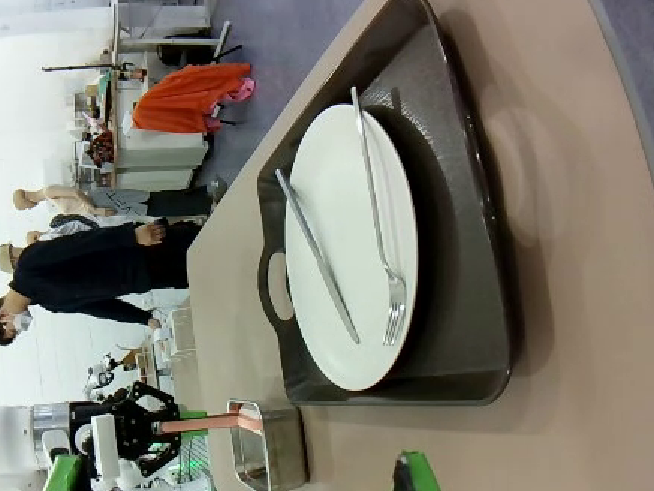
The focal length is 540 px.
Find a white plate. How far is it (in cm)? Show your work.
Location: (328, 178)
Opposite edges: (351, 107), (351, 389)
Size in the image = 389 − 107 = 282 px
True size ≈ 25.3 cm
Depth = focal length × true size / size in the image = 540 × 25.3 / 282 = 48.4 cm
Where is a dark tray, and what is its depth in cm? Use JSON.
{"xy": [454, 360], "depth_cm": 37.6}
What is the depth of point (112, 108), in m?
3.737
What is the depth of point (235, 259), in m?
0.911
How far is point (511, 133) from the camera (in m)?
0.296
